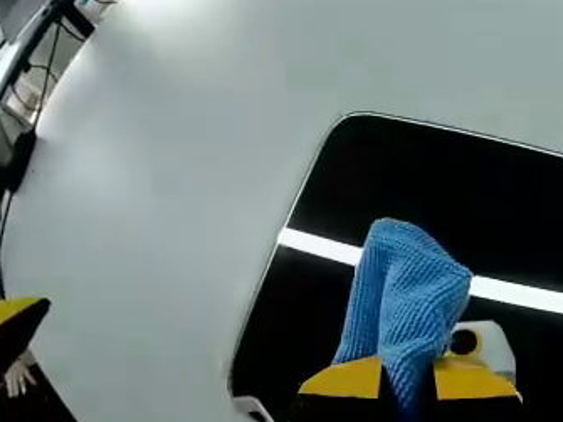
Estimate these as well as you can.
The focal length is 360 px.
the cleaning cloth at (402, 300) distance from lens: 4.1 in
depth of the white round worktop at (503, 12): 6.5 in
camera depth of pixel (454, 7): 7.2 in
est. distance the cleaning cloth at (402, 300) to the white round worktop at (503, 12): 7.6 in
